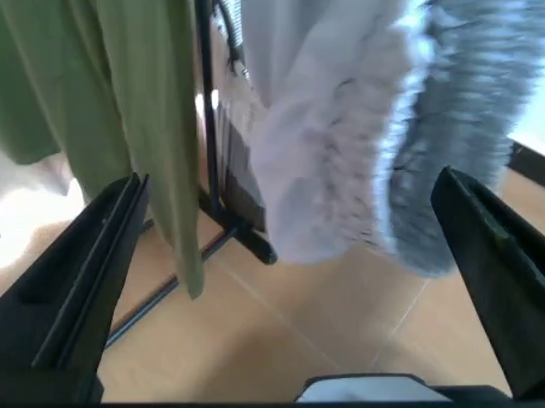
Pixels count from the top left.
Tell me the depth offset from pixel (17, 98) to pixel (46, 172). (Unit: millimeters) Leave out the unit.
395

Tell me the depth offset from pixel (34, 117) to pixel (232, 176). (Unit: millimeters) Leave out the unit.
312

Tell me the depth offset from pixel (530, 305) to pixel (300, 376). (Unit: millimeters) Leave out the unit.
680

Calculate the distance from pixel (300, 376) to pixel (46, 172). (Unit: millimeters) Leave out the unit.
692

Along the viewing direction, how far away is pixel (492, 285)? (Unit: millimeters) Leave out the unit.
126

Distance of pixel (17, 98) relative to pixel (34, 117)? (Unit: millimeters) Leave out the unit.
32

